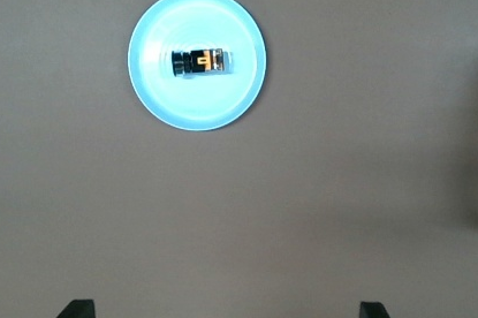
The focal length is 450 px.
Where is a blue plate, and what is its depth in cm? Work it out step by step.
Location: (189, 20)
Endpoints: (128, 60), (265, 60)
Apparent size = 265 − 128 = 137 px
True size ≈ 18.4 cm
Distance from the camera = focal length × true size ÷ apparent size = 450 × 18.4 ÷ 137 = 60.4 cm
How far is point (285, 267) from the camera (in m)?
0.646
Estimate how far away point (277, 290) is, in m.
0.652
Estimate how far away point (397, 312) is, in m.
0.649
